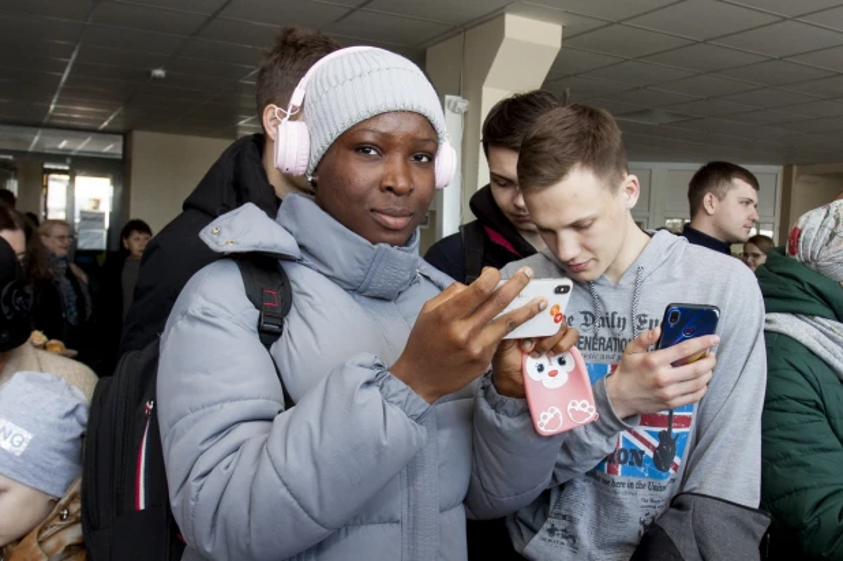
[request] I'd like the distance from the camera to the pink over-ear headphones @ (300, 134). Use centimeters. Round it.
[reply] 118 cm
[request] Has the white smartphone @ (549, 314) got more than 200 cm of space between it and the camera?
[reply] no
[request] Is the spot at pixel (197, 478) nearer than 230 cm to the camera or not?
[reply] yes
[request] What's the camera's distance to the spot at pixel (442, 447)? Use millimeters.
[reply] 1154 mm
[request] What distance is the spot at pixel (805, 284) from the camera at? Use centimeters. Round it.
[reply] 141 cm
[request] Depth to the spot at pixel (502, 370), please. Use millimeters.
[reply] 1137 mm
